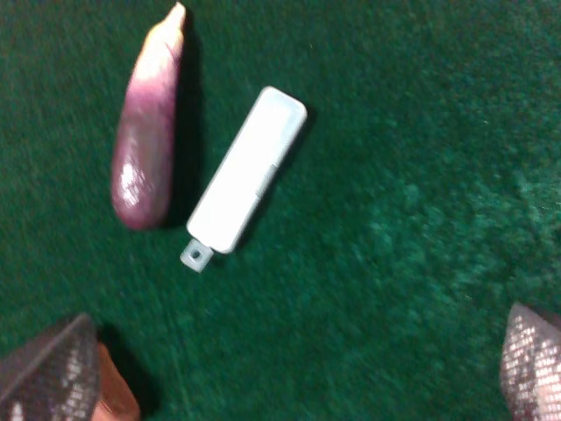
depth to pixel 153,185: 38.2 cm.
pixel 222,16 camera depth: 42.5 cm.
pixel 372,96 camera distance: 40.3 cm.
camera range to pixel 198,218: 39.6 cm.
